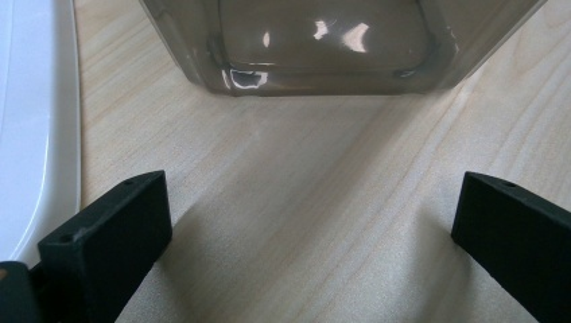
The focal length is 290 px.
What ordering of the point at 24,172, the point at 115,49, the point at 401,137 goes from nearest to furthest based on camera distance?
the point at 24,172 → the point at 401,137 → the point at 115,49

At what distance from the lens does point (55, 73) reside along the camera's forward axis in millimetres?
115

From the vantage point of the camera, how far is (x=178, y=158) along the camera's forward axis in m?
0.110

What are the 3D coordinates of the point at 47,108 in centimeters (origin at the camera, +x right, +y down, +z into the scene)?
(-8.5, -1.9, 10.4)

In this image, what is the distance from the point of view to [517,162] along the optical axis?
0.110 m

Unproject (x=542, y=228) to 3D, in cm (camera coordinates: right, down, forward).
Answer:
(5.4, 1.4, 6.1)

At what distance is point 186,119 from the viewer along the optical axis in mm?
118

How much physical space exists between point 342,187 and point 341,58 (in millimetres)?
61

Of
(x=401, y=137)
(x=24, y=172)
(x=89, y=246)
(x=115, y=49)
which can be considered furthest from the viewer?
(x=115, y=49)

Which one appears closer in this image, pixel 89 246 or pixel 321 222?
pixel 89 246

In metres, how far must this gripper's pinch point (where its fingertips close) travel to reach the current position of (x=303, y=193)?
0.011

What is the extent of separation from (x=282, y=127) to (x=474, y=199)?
69mm

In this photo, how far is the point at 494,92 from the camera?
125 mm

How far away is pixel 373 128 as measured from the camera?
0.116m

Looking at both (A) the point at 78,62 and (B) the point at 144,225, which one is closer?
(B) the point at 144,225

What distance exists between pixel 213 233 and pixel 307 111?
60 millimetres

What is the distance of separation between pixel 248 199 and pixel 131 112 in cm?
6.3

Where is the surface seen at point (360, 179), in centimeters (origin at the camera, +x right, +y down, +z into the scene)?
(2.8, 0.7, 10.6)

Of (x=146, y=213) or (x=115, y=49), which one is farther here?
(x=115, y=49)

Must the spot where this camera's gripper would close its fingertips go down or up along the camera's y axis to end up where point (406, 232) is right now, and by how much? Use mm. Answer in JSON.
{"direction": "down", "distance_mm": 17}

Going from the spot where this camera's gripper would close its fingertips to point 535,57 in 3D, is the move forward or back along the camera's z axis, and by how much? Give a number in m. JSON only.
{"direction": "forward", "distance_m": 0.022}

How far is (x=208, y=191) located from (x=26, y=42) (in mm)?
101

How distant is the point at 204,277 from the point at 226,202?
0.99 inches

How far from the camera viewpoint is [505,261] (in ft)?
0.229

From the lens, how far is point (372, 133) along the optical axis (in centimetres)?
11.5

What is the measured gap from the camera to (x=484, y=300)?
0.289ft

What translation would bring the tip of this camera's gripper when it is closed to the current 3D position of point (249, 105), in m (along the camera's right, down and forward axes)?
(-0.025, -0.030, 0.009)
